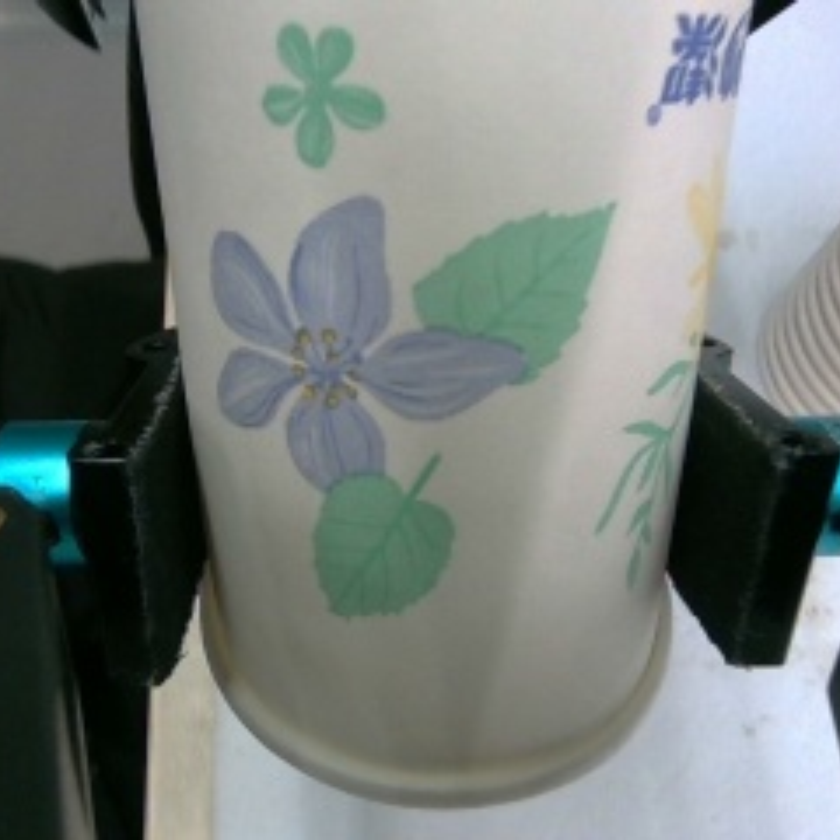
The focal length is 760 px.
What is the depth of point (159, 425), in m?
0.085
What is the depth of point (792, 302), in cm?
20.4
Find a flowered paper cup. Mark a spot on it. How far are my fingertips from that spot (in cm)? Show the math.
Where the fingertips would meet: at (420, 463), depth ≈ 11.2 cm
Flowered paper cup: at (439, 162), depth ≈ 6.2 cm
Forward = object depth − fingertip depth = 6.2 − 11.2 = -5.0 cm
Right of the fingertips ≈ -0.2 cm
Down from the fingertips ≈ -2.7 cm
Straight-line distance = √(forward² + right² + down²) = √((-5.0)² + (-0.2)² + (-2.7)²) = 5.7 cm
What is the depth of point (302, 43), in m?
0.060
